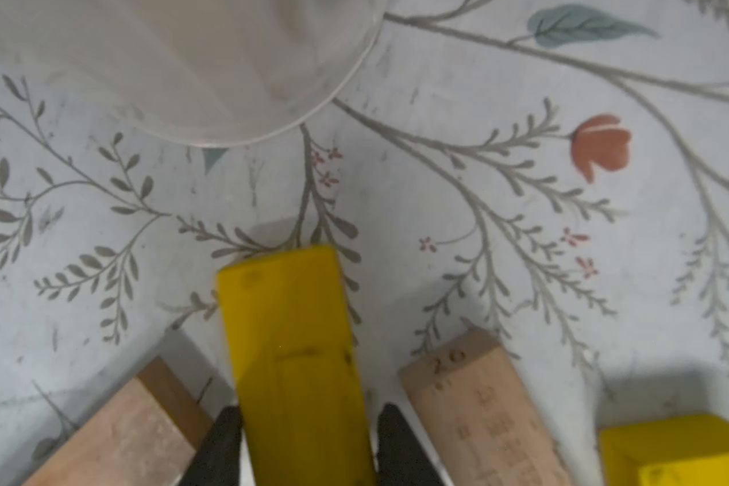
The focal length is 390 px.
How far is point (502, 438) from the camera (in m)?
0.087
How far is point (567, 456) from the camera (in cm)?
9.9
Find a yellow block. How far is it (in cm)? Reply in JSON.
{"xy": [282, 299], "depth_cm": 8.9}
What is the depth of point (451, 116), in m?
0.100
